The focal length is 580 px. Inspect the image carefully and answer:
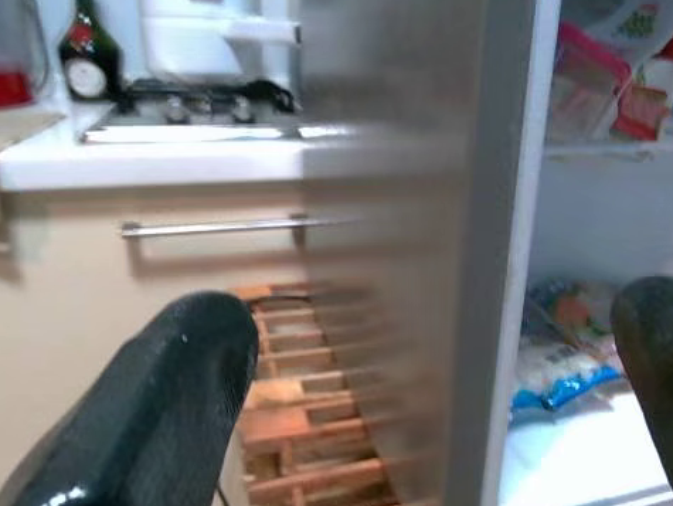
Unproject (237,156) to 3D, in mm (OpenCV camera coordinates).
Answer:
(-105, -103, 627)

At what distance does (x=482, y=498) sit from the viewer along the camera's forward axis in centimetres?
29.9

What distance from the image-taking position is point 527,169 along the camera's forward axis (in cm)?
23.3

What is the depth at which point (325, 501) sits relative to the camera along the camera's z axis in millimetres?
389

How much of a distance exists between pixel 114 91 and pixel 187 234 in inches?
17.98

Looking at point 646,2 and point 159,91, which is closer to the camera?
point 646,2

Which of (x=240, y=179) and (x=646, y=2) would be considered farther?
(x=240, y=179)

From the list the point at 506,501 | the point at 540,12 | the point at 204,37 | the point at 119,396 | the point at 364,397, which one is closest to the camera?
the point at 119,396

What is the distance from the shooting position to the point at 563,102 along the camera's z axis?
34.0cm

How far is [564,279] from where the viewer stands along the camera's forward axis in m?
0.49

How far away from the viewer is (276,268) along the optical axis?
0.69 metres

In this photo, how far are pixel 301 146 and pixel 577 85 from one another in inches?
14.01

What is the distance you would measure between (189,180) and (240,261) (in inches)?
4.38

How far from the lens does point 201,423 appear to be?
0.260 ft

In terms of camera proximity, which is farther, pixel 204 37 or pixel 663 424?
pixel 204 37

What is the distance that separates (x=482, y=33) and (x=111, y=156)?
48.3 centimetres

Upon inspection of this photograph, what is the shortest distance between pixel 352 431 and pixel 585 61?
30.8 cm

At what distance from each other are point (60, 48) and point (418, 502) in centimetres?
92.0

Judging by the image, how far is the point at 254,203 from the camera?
2.154ft

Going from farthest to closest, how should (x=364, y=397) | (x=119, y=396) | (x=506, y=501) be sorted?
(x=364, y=397), (x=506, y=501), (x=119, y=396)

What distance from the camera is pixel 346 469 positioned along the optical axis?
1.321ft

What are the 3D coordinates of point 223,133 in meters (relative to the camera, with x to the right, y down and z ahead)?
(-0.128, -0.135, 0.667)

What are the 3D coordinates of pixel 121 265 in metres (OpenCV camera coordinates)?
(-0.234, 0.014, 0.649)
